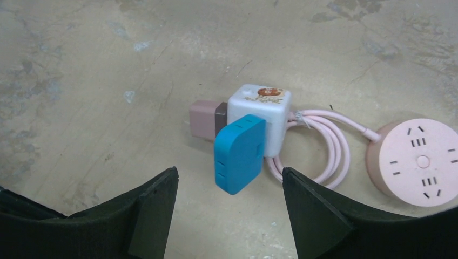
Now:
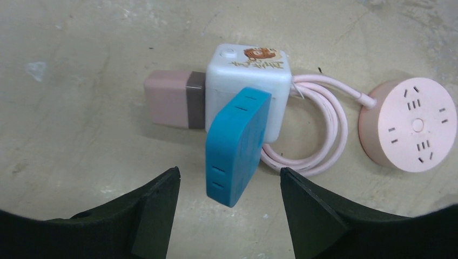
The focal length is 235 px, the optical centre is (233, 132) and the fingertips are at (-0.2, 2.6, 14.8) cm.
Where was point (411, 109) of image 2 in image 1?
[415, 146]
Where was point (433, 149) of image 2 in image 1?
[442, 187]
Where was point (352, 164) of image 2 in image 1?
[358, 192]
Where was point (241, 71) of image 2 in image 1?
[249, 103]
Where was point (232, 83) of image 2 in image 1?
[243, 111]
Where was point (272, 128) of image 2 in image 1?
[271, 145]
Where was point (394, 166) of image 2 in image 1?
[397, 197]
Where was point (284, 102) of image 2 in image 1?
[281, 127]
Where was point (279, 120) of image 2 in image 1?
[277, 140]
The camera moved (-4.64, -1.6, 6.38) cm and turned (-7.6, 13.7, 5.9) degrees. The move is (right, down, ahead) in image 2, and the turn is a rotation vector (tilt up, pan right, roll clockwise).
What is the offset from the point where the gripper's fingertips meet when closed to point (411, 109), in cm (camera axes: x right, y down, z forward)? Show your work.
Match in image 1: (415, 146)
Lens distortion: small
Without the rotation = (415, 146) rotated by (7.6, -13.7, -5.9) degrees = (338, 101)
Shift in x = 338 − 411 = -73 px
Pixels from centre = 338 − 233 = 105 px
Depth = (focal length × move right − pixels from centre × move ahead) ÷ shift = (235 × (-4.64) − 105 × 6.38) ÷ (-73) = (-1090.4 − 669.9) ÷ (-73) = -1760.3 ÷ (-73) = 24.1 cm
Right of the camera ≈ 18.5 cm
Down from the camera ≈ -2.5 cm
Offset = (right, down, depth) − fingertips = (18.5, -2.5, 24.1) − (-0.2, 2.6, 14.8) = (18.7, -5.1, 9.3) cm
Between the fingers? no
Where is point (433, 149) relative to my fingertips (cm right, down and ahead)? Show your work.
Match in image 1: (442, 187)
Lens distortion: small
Without the rotation = (442, 187) rotated by (7.6, -13.7, -5.9) degrees = (358, 134)
Shift in x = 358 − 433 = -75 px
Pixels from centre = 358 − 233 = 125 px
Depth = (focal length × move right − pixels from centre × move ahead) ÷ shift = (235 × (-4.64) − 125 × 6.38) ÷ (-75) = (-1090.4 − 797.5) ÷ (-75) = -1887.9 ÷ (-75) = 25.2 cm
Right of the camera ≈ 21.8 cm
Down from the camera ≈ 1.8 cm
Offset = (right, down, depth) − fingertips = (21.8, 1.8, 25.2) − (-0.2, 2.6, 14.8) = (22.0, -0.8, 10.4) cm
Between the fingers? no
